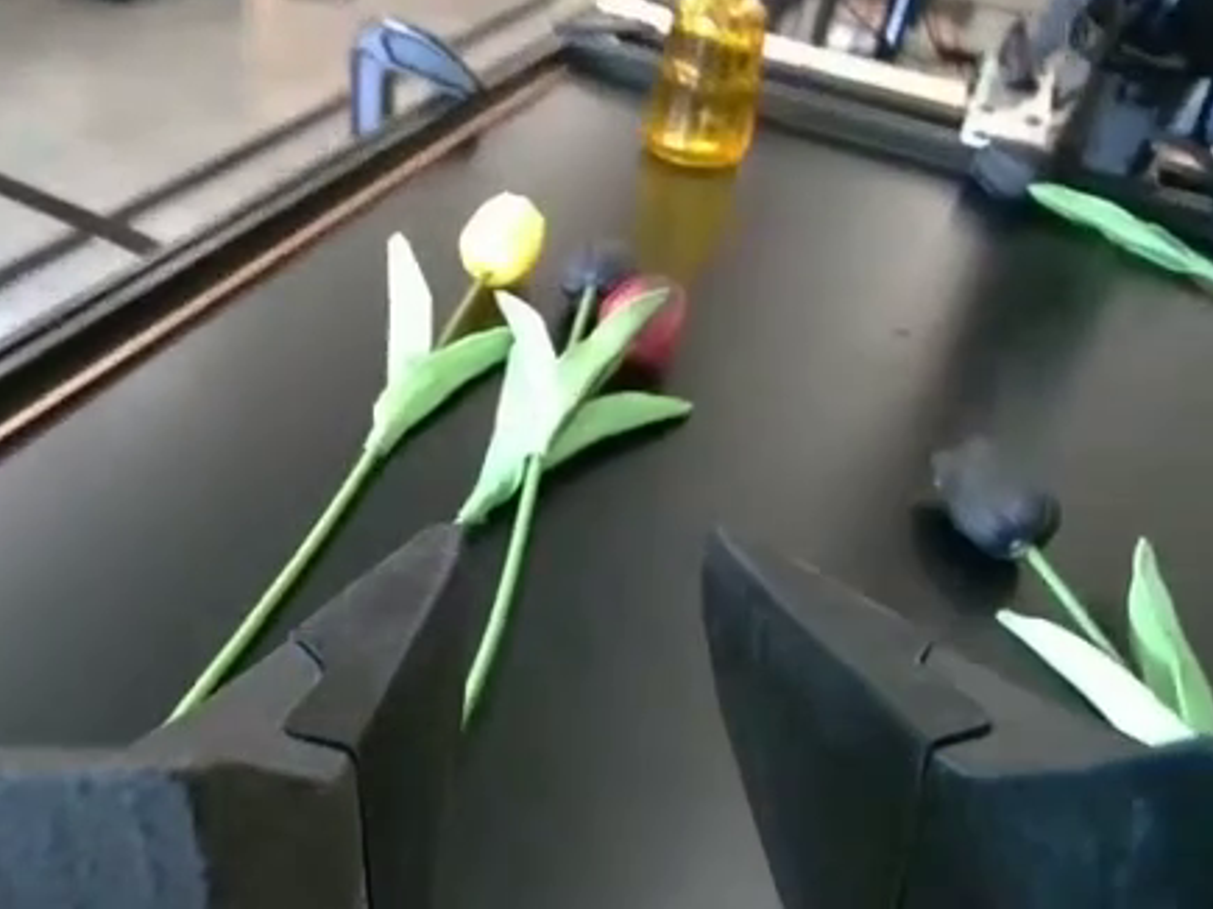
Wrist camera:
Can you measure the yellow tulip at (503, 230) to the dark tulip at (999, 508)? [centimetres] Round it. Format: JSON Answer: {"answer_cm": 24}
